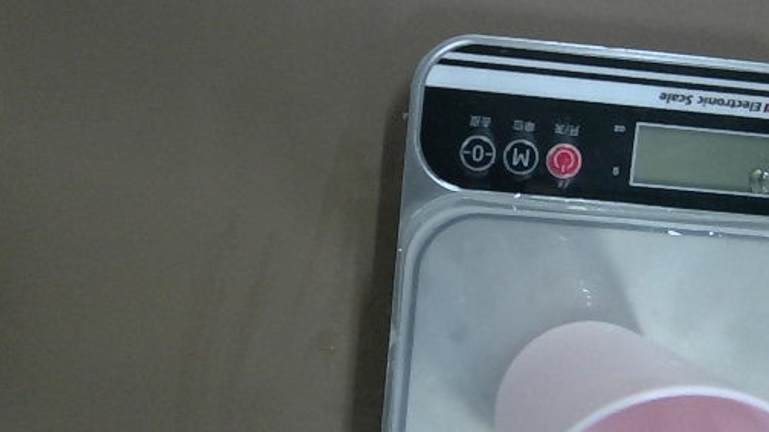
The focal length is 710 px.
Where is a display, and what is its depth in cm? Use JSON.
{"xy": [710, 157], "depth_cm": 24.1}
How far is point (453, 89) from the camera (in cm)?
23.2
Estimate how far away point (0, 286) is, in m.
0.252
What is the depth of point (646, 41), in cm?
25.7
